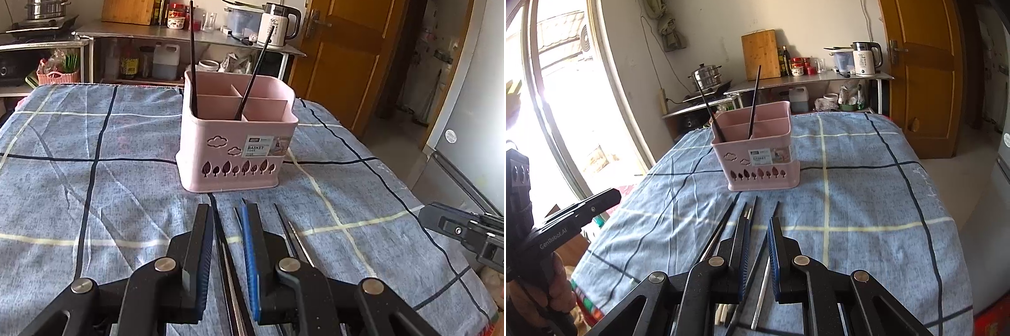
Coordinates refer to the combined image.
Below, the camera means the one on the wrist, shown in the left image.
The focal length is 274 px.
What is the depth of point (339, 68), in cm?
164.5
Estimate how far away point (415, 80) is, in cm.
301.2
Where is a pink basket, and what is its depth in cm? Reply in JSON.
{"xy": [236, 148], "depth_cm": 35.3}
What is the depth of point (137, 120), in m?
0.501
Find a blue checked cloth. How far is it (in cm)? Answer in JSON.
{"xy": [56, 186], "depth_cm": 31.1}
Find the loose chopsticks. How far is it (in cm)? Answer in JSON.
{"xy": [233, 279], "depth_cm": 25.8}
